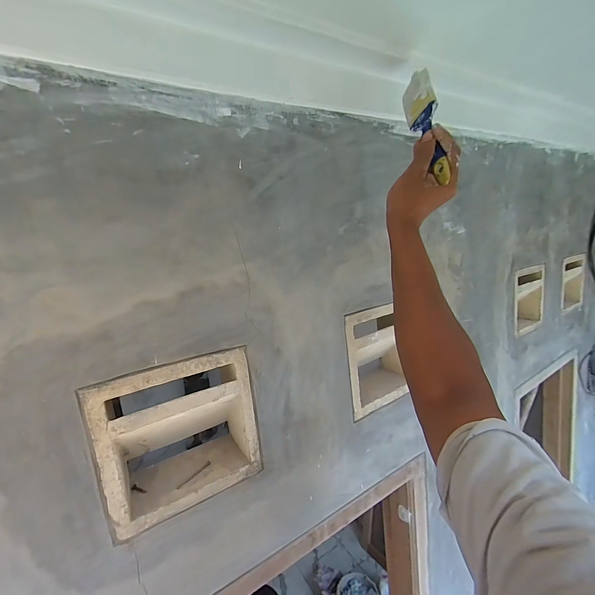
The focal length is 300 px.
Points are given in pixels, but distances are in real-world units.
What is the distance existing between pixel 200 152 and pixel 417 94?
12.89 inches

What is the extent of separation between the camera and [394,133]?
0.547 metres

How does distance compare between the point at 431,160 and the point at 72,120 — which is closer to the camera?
the point at 72,120

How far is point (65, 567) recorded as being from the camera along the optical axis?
0.341m

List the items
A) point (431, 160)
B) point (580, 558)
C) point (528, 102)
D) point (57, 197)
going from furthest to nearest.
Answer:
point (528, 102), point (431, 160), point (57, 197), point (580, 558)

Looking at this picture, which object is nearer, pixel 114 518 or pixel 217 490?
pixel 114 518

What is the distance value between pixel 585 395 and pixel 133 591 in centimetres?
169.8

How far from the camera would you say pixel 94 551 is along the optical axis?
1.162 feet

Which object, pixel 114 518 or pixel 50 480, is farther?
pixel 114 518

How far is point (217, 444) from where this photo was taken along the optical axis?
0.510m

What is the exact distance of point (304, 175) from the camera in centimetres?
44.9

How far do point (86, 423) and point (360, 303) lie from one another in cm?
42.2

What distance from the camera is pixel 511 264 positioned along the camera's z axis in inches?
33.11

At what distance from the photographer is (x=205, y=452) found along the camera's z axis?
494mm

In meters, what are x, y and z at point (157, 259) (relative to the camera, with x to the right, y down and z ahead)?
(-0.170, -0.046, 0.364)

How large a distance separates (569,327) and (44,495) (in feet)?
5.045

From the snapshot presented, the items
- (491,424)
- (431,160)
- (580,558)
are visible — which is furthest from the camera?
(431,160)

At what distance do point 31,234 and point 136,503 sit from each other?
0.357 m

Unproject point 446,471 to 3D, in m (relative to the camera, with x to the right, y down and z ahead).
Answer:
(0.138, 0.161, 0.277)

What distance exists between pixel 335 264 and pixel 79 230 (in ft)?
1.151

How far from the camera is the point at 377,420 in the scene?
1.936 ft

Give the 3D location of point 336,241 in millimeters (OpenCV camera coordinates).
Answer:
(65, -93, 498)

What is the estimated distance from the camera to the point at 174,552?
409mm
